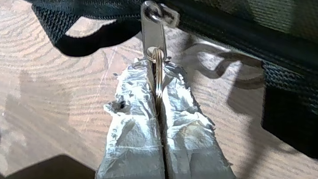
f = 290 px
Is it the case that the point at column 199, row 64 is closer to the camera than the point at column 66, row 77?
yes
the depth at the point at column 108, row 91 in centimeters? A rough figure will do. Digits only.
35
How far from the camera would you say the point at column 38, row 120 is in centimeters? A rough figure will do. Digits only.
41
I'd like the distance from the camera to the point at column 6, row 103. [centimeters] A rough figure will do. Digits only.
44
